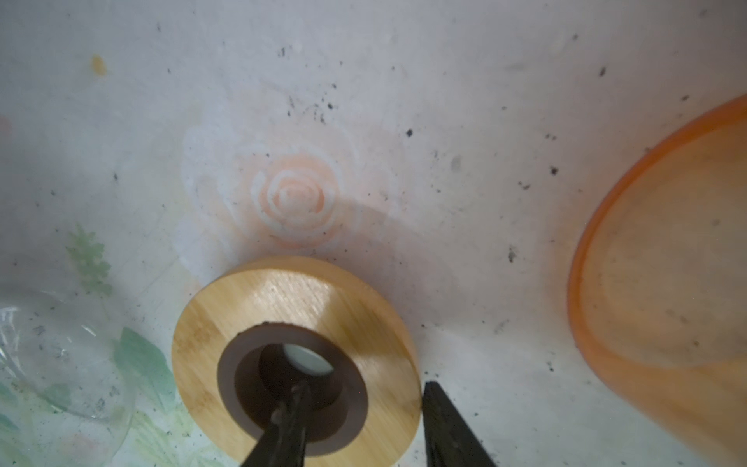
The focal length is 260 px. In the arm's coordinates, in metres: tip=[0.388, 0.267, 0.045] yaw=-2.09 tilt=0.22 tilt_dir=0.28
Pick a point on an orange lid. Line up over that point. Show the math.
Orange lid: at (666, 263)
Where the gripper would land: (363, 397)
Gap right in the picture ≈ 0.107 m
Gap up in the picture ≈ 0.043 m
Picture right, in the arm's axes = (cos(yaw), sin(yaw)) = (cos(-2.09), sin(-2.09)) = (-0.496, -0.868)
Picture up, in the arm's axes = (-sin(yaw), cos(yaw)) = (0.868, -0.496)
Move = gap right × picture right + gap up × picture up = 0.107 × (-0.496, -0.868) + 0.043 × (0.868, -0.496) = (-0.016, -0.114) m
Goal = tip + move = (0.388, 0.267) + (-0.016, -0.114) = (0.372, 0.153) m
Length of the move = √((-0.016)² + (-0.114)²) = 0.115 m
Lined up before the move (within 0.02 m)? 0.115 ≥ 0.02, so no
